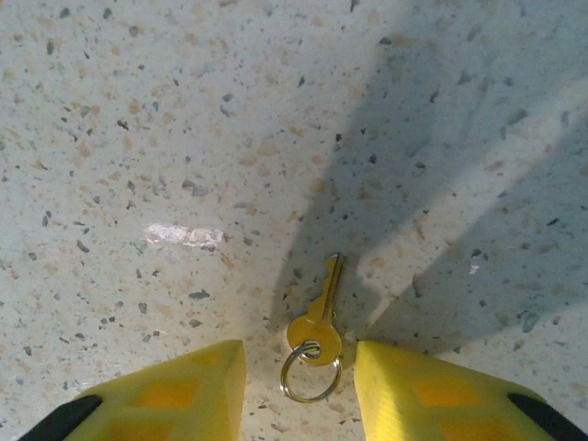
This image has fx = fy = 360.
(1) To put the white scuff at the image centre by sliding the object itself, should it move left or right?
Solution: right
(2) Excluding the object nearer the left edge of the view, which one remains, the white scuff or the small metal key at [321, 309]?
Solution: the small metal key
